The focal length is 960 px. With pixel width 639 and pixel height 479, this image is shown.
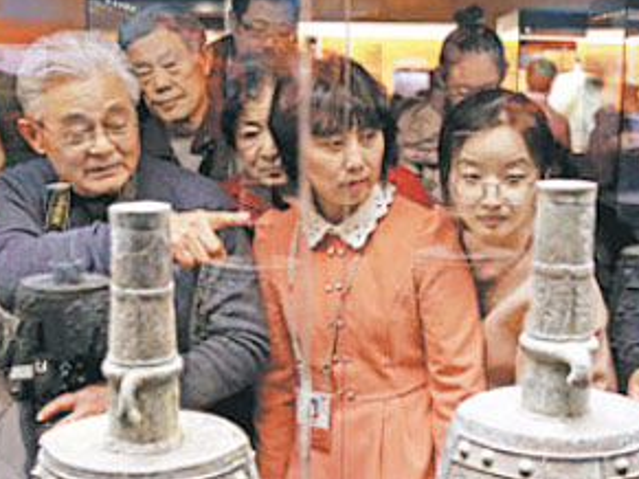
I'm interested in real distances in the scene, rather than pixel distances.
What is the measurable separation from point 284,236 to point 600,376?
25.8 inches

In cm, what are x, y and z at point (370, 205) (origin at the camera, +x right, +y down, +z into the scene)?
(10, -7, 191)

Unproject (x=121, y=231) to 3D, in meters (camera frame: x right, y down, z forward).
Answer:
(-0.24, -0.01, 1.18)

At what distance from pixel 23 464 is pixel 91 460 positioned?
91cm

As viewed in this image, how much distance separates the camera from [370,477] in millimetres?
1982

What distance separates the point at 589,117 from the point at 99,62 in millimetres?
913

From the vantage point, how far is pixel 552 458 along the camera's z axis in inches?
45.3

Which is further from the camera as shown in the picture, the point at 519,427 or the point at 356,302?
the point at 356,302

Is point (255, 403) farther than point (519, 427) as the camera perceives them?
Yes

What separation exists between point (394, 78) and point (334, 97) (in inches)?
4.7

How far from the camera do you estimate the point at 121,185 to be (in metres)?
1.83

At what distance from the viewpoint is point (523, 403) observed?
123 centimetres

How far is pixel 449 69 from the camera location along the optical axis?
1834 millimetres

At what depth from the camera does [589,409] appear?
1225 mm

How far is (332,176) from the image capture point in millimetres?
1901

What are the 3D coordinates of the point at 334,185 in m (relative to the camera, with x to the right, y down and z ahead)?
(0.03, -0.10, 1.90)

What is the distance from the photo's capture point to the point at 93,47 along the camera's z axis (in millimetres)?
1828

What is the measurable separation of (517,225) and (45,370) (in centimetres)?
98

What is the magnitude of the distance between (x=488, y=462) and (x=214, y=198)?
0.87 meters

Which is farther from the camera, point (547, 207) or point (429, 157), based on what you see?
point (429, 157)

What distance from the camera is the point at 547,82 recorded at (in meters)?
1.81
